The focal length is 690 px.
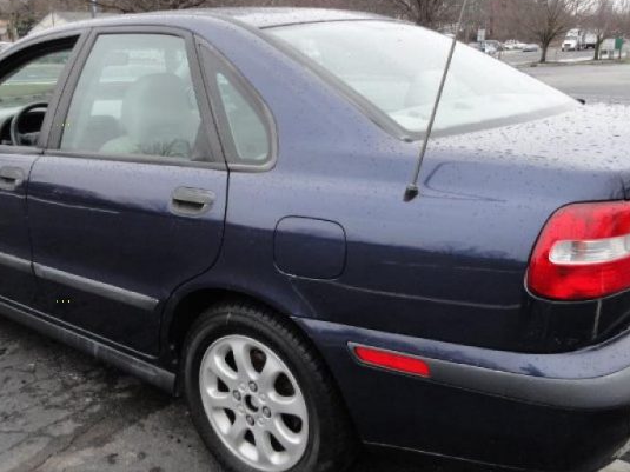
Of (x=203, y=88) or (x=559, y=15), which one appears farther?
(x=559, y=15)

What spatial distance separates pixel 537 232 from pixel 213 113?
3.94ft

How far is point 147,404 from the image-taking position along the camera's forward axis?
303cm

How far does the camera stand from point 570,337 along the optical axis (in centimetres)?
180

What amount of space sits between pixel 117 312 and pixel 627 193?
1866 millimetres

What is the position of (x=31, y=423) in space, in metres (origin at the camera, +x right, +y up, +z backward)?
(-1.19, -0.79, -2.86)

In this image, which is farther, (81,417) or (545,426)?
(81,417)

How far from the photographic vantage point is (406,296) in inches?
75.1

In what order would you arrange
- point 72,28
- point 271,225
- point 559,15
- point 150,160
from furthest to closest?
point 559,15, point 72,28, point 150,160, point 271,225

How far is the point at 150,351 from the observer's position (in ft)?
8.70

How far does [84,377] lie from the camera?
3.26 metres

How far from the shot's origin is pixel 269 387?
2299mm

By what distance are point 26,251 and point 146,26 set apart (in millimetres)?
1117

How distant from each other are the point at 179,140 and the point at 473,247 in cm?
120

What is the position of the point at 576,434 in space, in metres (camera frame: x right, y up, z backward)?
(0.67, -0.51, -1.81)

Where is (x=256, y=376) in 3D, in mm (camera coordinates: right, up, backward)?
(-199, -472, -2327)

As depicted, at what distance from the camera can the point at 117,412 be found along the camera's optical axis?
296cm

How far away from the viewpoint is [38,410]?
2.96 m

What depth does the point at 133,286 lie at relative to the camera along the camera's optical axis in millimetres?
2594

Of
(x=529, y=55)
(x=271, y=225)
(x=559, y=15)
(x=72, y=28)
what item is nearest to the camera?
(x=271, y=225)

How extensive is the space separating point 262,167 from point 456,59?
45.7 inches

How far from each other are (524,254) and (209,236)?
103cm
